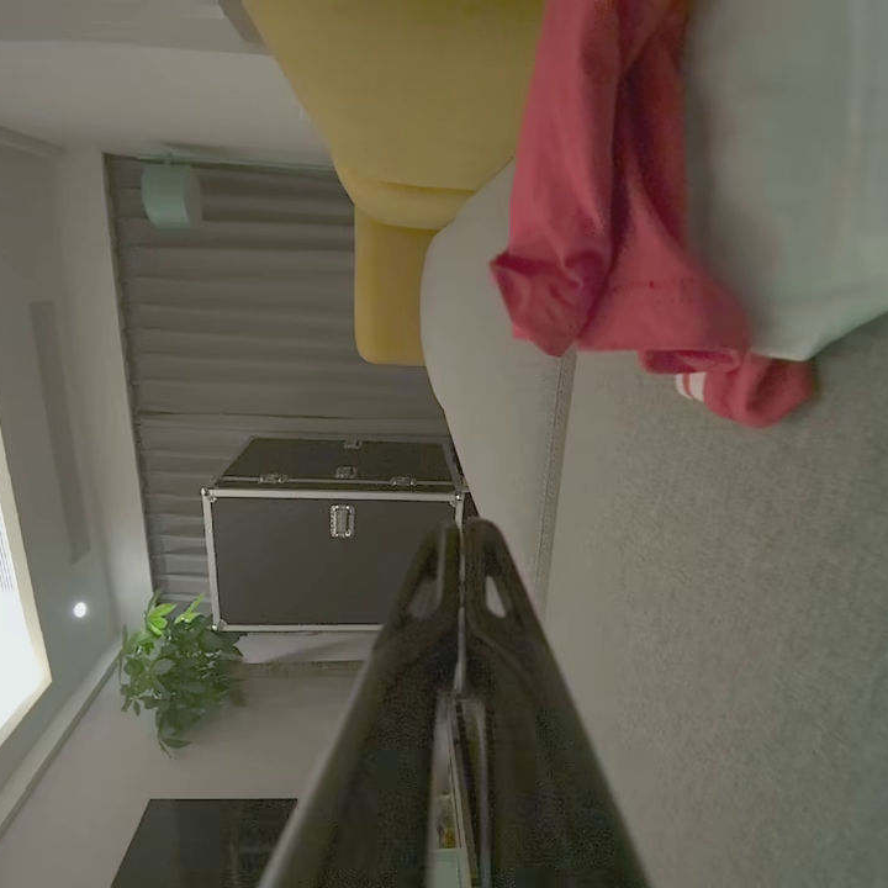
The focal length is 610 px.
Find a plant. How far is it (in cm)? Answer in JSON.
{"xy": [179, 655], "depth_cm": 324.8}
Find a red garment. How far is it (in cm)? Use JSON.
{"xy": [607, 287], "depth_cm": 17.2}
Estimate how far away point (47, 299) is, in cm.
316.7
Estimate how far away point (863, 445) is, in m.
0.146
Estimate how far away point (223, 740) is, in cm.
328.6
